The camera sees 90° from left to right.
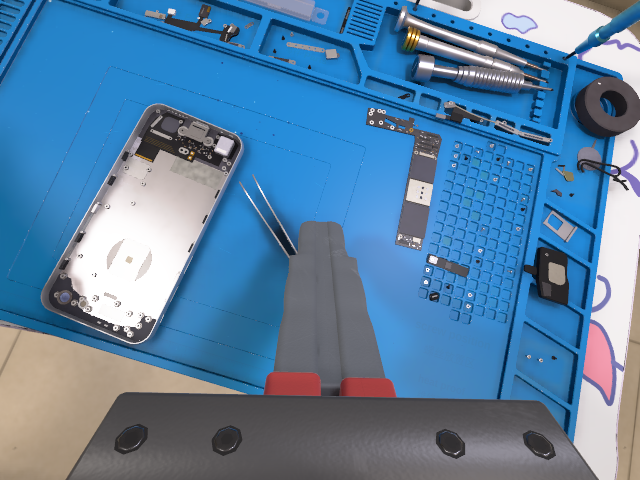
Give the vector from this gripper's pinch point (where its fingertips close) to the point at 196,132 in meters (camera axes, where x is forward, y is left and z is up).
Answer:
(0.043, 0.082, 0.069)

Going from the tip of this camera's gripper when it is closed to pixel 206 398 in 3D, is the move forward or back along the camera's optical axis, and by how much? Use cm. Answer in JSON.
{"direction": "back", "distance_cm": 11.0}

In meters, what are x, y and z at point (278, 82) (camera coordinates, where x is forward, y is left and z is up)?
(0.226, 0.029, 0.112)

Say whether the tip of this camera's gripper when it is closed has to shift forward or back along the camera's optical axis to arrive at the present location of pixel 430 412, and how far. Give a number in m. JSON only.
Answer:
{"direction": "back", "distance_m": 0.110}

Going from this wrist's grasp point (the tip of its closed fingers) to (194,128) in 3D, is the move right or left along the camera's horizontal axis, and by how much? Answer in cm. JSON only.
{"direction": "left", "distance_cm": 8.4}

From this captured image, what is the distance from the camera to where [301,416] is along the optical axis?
56mm

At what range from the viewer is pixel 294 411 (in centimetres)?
5.7

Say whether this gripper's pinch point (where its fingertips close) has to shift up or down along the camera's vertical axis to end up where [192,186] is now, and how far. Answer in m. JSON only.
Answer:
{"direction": "up", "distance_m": 0.033}

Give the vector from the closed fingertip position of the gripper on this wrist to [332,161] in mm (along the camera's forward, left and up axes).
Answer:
(51, -8, 52)

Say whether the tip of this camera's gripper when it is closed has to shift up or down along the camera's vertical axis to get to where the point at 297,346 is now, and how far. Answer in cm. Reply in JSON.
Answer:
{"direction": "down", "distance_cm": 3.0}

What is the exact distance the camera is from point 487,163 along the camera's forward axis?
229 mm

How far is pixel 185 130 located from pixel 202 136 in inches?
0.47

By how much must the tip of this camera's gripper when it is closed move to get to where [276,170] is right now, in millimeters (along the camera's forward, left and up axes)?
(48, 30, 45)

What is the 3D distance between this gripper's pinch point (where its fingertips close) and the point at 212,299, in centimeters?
8.3

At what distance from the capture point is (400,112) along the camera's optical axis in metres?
0.229

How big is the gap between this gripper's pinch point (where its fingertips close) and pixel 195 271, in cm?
8.8

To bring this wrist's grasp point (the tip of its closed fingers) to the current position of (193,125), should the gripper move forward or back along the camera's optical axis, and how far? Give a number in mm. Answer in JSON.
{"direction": "forward", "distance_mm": 44}

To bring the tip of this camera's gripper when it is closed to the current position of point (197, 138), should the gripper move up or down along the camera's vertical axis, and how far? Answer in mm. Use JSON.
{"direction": "up", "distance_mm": 65}
